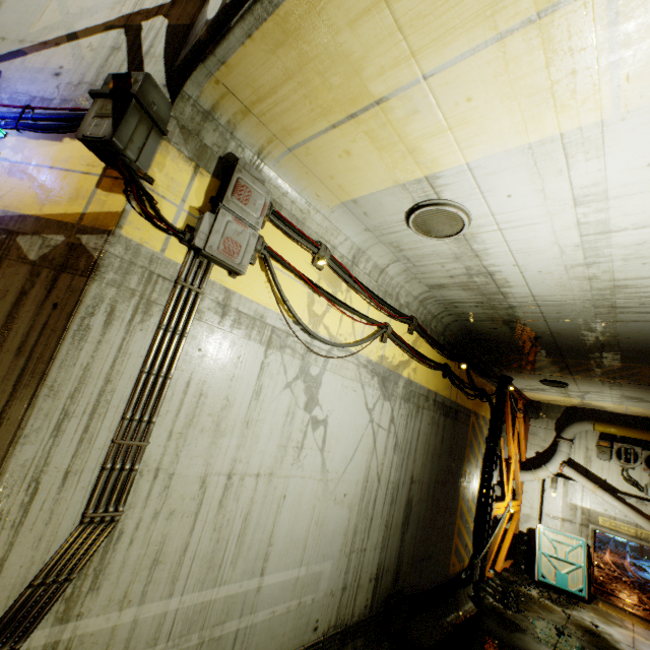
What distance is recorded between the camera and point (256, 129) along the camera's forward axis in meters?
3.72

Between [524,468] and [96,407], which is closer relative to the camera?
[96,407]

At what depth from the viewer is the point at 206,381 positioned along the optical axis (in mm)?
3654

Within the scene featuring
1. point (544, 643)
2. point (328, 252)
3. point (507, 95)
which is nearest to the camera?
point (507, 95)

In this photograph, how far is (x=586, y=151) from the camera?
9.86 feet

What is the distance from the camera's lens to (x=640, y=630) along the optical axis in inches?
426

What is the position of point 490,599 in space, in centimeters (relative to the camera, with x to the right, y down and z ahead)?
(498, 829, 981)

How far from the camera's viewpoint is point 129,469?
311 cm

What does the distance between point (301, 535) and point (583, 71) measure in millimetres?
5940

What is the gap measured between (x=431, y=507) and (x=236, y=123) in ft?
28.4

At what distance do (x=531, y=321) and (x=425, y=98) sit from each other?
5.68 metres

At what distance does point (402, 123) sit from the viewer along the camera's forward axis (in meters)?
3.21

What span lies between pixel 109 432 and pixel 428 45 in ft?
13.8

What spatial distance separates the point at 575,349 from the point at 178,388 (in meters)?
8.80

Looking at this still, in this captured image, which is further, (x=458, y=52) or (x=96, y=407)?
(x=96, y=407)

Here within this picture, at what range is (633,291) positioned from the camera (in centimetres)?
495

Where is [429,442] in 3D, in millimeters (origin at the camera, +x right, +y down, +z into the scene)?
(2476, 2790, 7730)

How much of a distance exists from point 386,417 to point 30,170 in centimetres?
620

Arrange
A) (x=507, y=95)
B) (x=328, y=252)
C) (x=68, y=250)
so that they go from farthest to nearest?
(x=328, y=252) > (x=68, y=250) > (x=507, y=95)

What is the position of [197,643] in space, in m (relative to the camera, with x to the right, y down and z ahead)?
(-1.42, 3.56, 3.63)

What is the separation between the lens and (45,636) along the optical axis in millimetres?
2676

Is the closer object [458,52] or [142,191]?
[458,52]

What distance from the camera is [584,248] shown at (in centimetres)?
428
